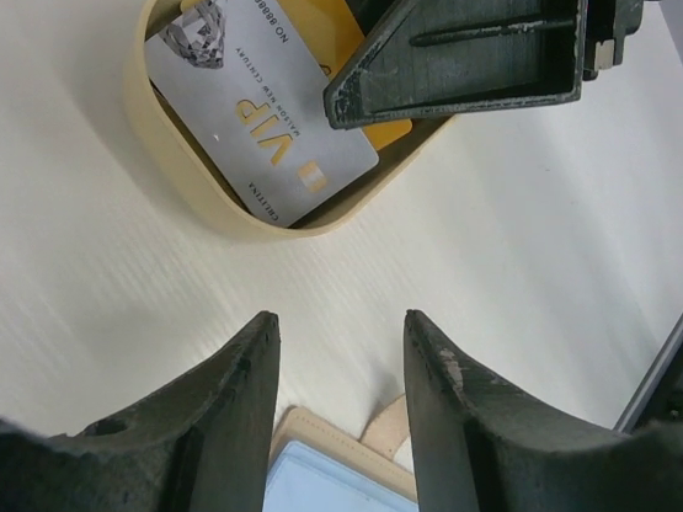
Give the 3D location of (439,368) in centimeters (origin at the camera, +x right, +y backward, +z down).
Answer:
(1.8, -9.8, 2.1)

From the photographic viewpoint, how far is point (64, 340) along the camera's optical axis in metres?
0.19

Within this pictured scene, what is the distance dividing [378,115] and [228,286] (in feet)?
0.31

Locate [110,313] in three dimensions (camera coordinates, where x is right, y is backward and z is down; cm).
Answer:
(-8.4, -19.5, 2.1)

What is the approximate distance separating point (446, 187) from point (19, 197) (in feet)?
0.64

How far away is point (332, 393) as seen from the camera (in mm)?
241

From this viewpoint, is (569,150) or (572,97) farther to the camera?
(569,150)

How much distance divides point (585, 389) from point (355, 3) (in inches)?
10.65

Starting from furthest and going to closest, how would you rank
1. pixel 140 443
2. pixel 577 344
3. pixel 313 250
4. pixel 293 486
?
pixel 577 344 > pixel 313 250 > pixel 293 486 > pixel 140 443

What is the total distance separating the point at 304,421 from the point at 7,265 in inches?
5.10

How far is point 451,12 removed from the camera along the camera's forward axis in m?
0.16

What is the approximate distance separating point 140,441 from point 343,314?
184 mm

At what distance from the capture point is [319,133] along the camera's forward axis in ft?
0.70

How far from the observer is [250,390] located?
0.324 feet

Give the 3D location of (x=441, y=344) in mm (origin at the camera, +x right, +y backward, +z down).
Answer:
(21, -114, 19)

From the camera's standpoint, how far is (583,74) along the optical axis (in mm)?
180

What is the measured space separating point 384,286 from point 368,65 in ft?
0.39

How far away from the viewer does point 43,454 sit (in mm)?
39

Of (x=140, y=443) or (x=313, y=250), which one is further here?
(x=313, y=250)

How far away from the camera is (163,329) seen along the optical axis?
0.20 m

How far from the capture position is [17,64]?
0.18m

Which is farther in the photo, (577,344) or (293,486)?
(577,344)

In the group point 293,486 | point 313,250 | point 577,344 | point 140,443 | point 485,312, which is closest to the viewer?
point 140,443
